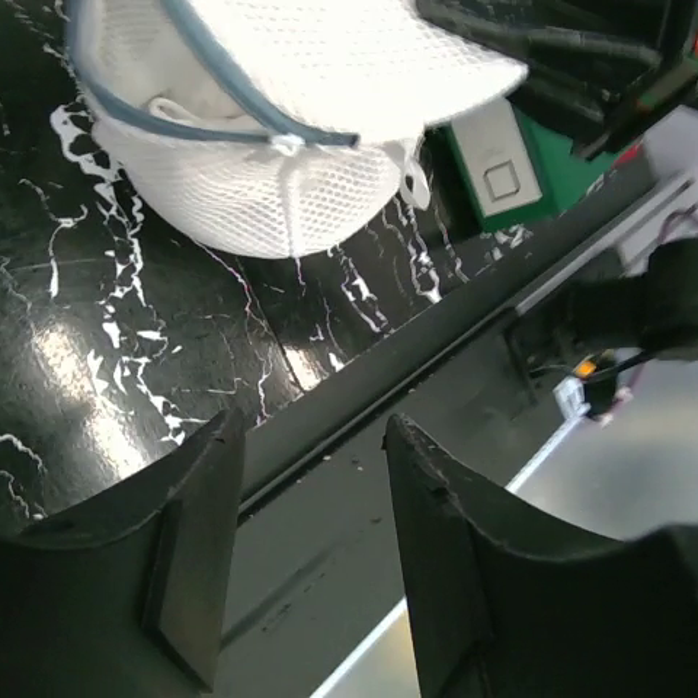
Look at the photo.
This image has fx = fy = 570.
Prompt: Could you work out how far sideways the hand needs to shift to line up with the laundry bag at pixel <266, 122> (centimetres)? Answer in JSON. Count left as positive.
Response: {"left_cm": 1.6}

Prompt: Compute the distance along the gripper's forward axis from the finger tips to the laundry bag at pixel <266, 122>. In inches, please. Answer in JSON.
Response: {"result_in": 3.3}

